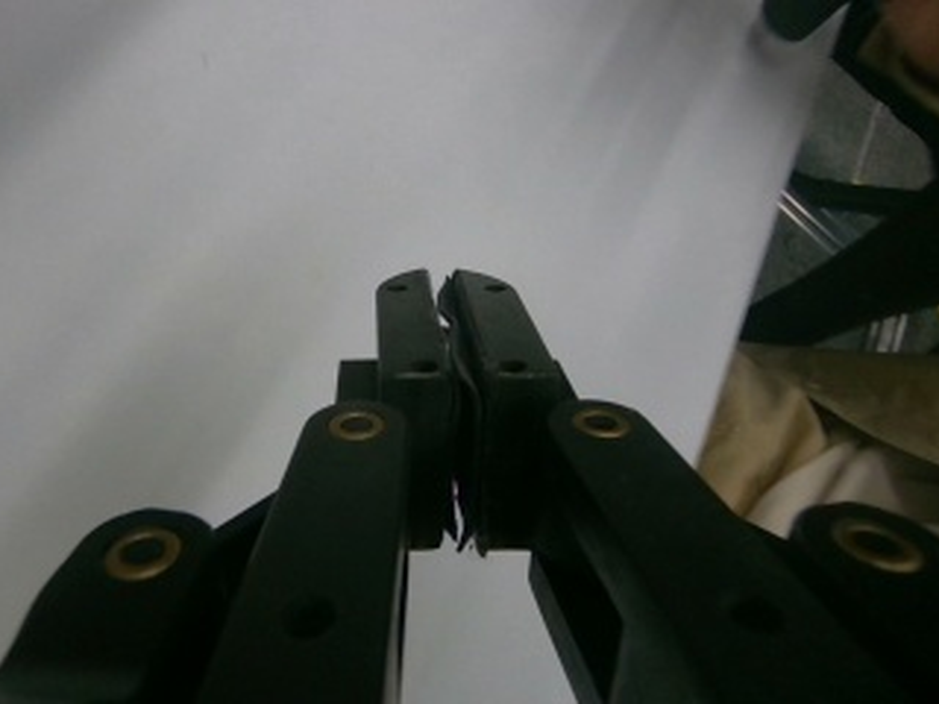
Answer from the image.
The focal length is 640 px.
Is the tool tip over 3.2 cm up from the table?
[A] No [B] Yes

B

